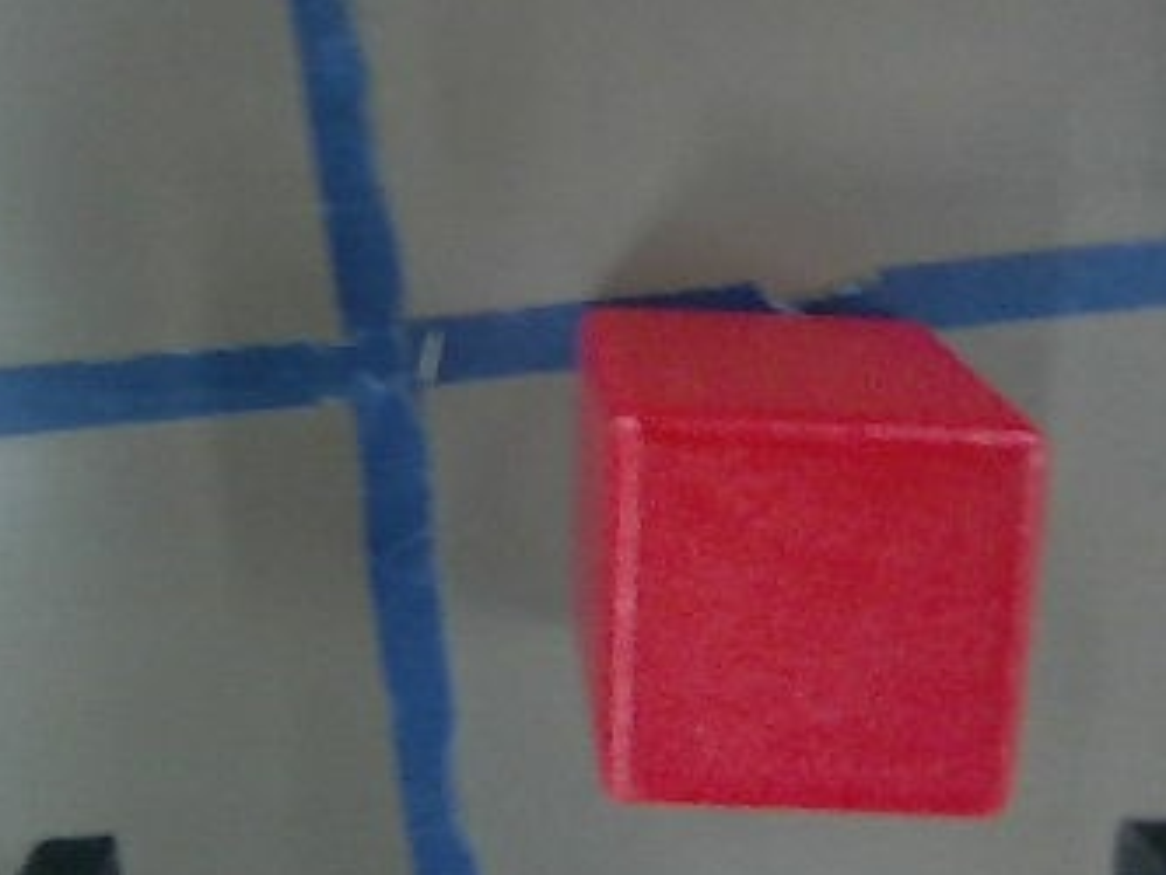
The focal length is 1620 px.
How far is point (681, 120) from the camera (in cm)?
24.2
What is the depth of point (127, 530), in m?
0.256
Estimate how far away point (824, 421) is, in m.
0.197
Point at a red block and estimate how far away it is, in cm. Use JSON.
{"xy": [807, 488], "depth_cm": 19.7}
